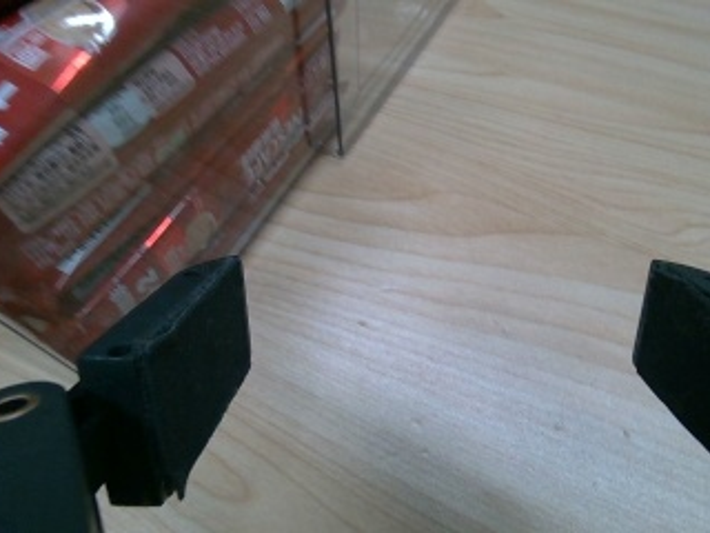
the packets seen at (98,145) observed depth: 0.110 m.
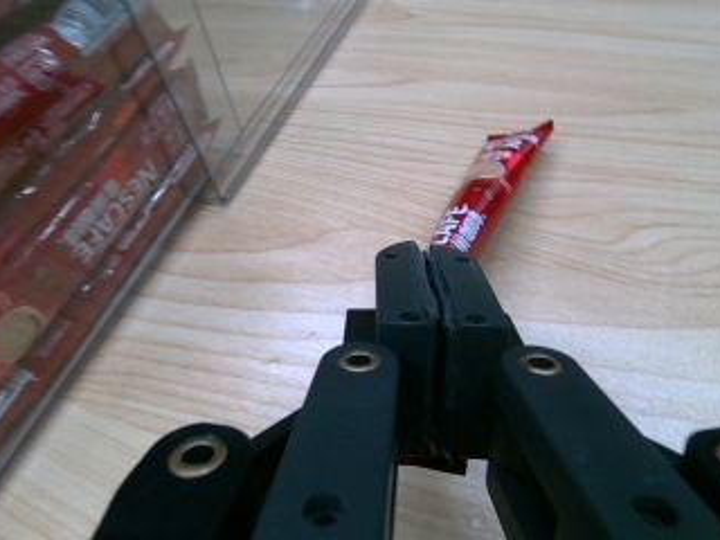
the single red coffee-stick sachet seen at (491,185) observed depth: 0.157 m.
